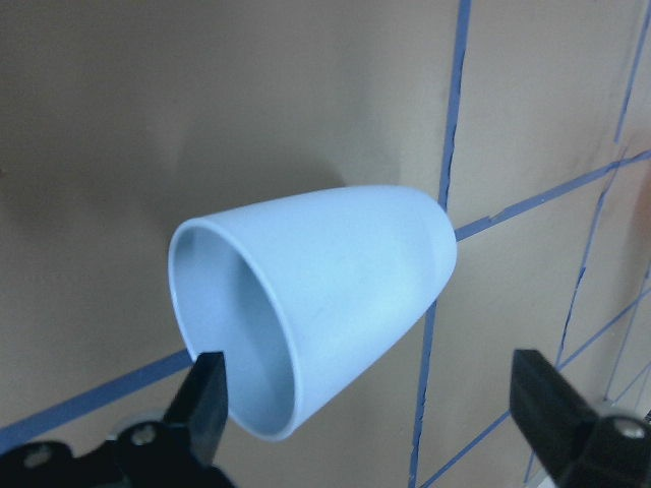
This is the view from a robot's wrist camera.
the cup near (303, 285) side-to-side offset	2.0 cm left.
